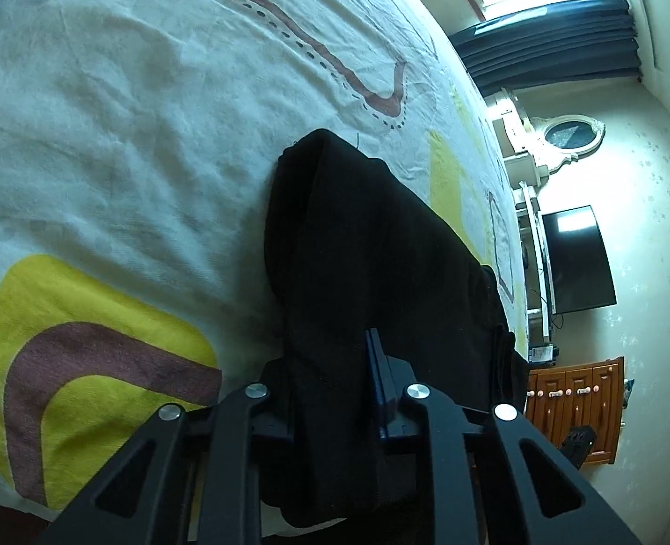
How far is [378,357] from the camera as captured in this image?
3.72 inches

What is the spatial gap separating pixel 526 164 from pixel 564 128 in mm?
940

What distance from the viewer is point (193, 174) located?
0.081 metres

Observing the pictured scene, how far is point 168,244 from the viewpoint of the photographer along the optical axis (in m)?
0.074

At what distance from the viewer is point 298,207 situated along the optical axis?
0.335ft

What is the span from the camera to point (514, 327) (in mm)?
546

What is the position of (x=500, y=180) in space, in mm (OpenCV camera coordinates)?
(538, -298, 792)

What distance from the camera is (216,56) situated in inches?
3.53

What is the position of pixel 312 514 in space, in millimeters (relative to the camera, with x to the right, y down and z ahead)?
(-7, 76, 67)

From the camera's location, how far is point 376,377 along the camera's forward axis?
0.087 meters

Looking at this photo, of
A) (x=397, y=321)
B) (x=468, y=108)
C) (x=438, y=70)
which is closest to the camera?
(x=397, y=321)

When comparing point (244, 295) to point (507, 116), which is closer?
point (244, 295)

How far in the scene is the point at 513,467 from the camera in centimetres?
4.5

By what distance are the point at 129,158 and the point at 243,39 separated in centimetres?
8.9

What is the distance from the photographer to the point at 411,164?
0.704ft

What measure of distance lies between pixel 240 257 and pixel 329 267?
30mm

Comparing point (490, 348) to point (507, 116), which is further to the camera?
point (507, 116)

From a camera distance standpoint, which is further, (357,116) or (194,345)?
(357,116)

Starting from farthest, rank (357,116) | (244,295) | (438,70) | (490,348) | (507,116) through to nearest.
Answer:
(507,116) → (438,70) → (490,348) → (357,116) → (244,295)

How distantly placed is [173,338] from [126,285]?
20mm

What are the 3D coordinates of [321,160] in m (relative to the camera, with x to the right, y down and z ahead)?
(-0.005, -0.040, 0.098)

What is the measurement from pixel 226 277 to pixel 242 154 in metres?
0.046

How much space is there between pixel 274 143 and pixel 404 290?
0.089 meters
